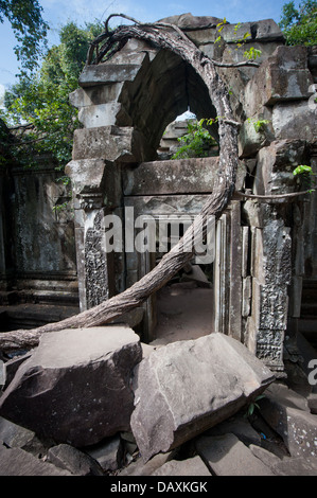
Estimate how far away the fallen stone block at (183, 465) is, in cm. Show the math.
Edges: (152, 473), (211, 473)
Physical size ≈ 36.1 cm
Size in the image = 211 - 152 = 59 px
Focal length ≈ 250 px
Depth = focal length * physical size / size in the image = 250 * 36.1 / 59 = 153.0 cm
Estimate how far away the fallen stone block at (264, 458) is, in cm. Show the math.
Edges: (249, 445), (277, 471)
Physical size ≈ 26.5 cm
Size in the image = sqrt((277 - 249)^2 + (471 - 445)^2) = 38 px
Depth = focal length * physical size / size in the image = 250 * 26.5 / 38 = 174.3 cm
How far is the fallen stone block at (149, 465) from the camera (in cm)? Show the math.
Edges: (117, 474), (175, 452)
Physical size ≈ 43.4 cm
Size in the image = sqrt((175 - 117)^2 + (474 - 452)^2) = 62 px
Depth = focal length * physical size / size in the image = 250 * 43.4 / 62 = 175.0 cm
